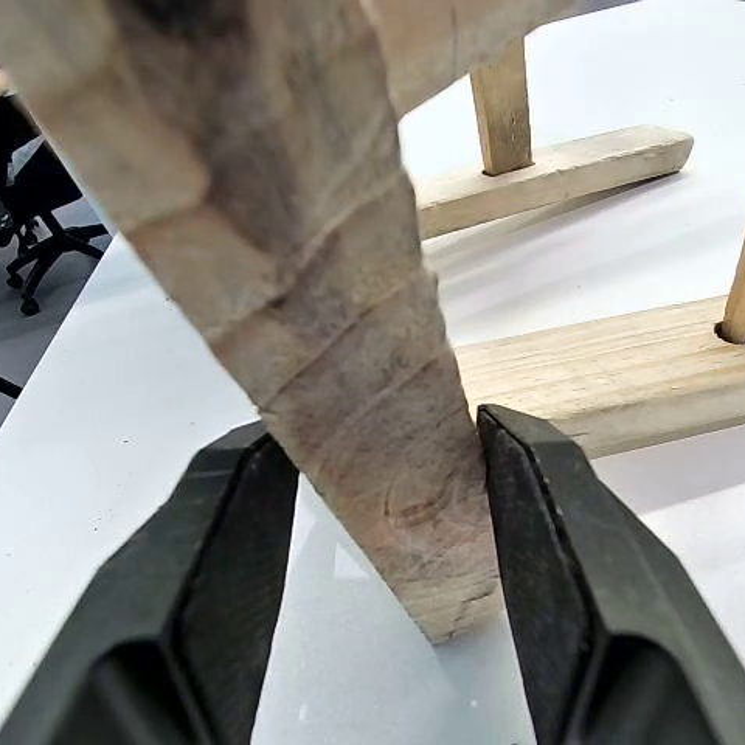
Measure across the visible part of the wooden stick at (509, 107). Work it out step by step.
True size ~ 2.6 cm
Edges: (476, 110), (528, 106)
Size in pixels = sqrt((528 - 476)**2 + (110 - 106)**2) = 52 px
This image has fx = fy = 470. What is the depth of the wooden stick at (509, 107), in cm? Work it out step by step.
Depth = focal length * true size / size in pixels = 470 * 2.6 / 52 = 23.5 cm
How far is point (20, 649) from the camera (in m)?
0.150
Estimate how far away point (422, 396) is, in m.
0.077
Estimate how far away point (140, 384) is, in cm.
23.9
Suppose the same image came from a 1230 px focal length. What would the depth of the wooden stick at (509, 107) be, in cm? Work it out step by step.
Depth = focal length * true size / size in pixels = 1230 * 2.6 / 52 = 61.5 cm
